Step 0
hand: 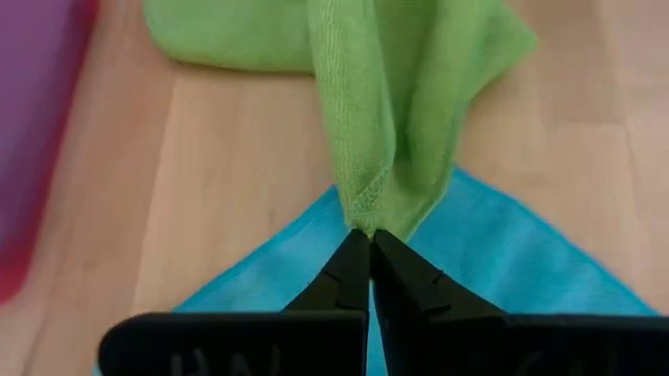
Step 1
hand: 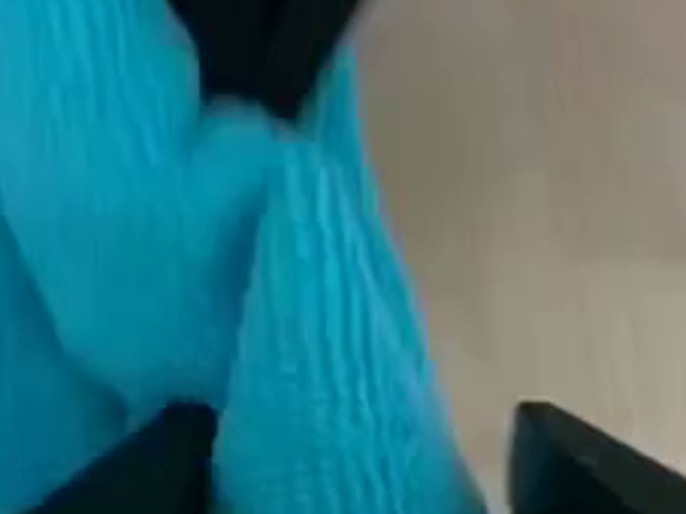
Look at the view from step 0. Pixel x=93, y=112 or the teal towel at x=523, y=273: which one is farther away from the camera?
pixel x=93, y=112
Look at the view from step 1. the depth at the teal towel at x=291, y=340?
0.096 m
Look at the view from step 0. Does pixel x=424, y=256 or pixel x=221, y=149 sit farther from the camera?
pixel x=221, y=149
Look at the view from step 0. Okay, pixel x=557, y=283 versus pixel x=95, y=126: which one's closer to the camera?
pixel x=557, y=283
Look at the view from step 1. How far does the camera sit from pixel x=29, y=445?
0.109 m
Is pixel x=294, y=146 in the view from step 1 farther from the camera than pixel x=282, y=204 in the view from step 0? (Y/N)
N
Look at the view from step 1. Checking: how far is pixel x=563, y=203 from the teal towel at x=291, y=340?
0.089 m
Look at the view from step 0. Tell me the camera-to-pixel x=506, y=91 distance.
0.211 m
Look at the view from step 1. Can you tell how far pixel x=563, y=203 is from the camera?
0.172 m
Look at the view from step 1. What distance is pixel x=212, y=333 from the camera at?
0.105 m
